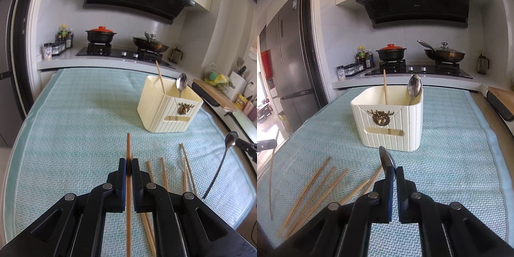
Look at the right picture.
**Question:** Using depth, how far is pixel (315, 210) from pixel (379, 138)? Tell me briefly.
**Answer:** Pixel (315, 210) and pixel (379, 138) are 0.225 metres apart.

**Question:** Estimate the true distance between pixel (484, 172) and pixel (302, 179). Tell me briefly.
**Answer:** The vector from pixel (484, 172) to pixel (302, 179) has a length of 0.451 metres.

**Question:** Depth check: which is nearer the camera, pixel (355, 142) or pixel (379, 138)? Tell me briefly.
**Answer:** Of pixel (355, 142) and pixel (379, 138), the camera is closer to pixel (379, 138).

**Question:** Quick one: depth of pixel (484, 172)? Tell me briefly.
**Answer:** From the viewpoint of this photo, pixel (484, 172) is 0.214 metres away.

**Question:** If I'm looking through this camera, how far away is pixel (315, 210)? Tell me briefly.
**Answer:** Measured from the camera, pixel (315, 210) is 0.198 metres away.

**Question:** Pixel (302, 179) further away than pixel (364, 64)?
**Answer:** no

